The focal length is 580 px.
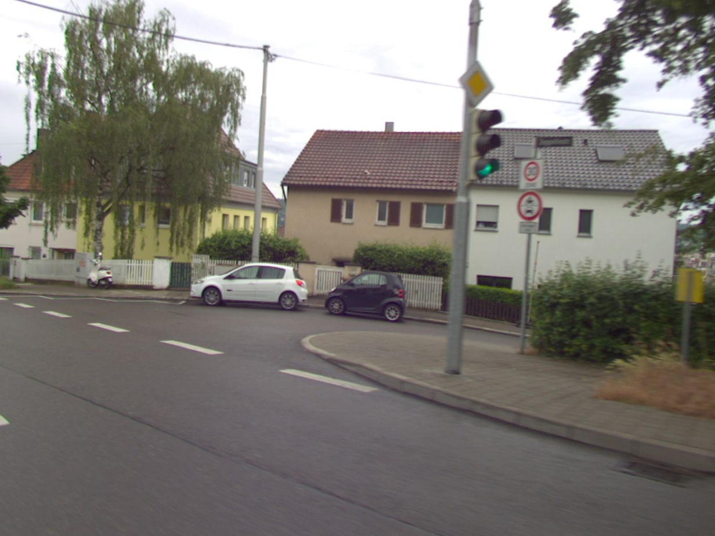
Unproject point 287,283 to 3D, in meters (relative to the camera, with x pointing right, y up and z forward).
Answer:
(-2.33, -0.52, 19.11)

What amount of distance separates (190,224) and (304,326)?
14.1 meters

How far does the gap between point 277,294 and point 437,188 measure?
9603mm

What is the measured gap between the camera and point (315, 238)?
2655 cm

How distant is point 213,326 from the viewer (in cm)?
1154

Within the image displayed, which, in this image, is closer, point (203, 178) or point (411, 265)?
point (411, 265)

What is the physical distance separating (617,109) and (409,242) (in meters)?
14.1

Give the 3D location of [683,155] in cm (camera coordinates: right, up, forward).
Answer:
(688, 233, 1277)

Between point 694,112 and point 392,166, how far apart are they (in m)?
15.5

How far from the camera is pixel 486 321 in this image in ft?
66.5

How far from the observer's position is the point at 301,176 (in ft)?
86.6

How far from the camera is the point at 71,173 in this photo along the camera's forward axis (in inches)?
839

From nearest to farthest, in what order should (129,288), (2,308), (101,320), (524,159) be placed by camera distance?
(101,320)
(2,308)
(129,288)
(524,159)

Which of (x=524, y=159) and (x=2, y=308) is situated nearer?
(x=2, y=308)

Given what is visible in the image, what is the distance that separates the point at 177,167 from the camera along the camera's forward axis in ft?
78.7

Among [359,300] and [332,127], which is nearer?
[359,300]

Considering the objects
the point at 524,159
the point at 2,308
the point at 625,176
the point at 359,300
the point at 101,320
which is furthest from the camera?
the point at 524,159

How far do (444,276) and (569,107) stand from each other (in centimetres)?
1158

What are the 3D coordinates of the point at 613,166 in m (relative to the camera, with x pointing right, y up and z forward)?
(10.47, 4.08, 24.61)

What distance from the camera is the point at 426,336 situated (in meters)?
13.4

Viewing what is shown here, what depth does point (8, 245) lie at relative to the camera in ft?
122

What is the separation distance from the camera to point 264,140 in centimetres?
2174

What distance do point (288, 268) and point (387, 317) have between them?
3.62 meters
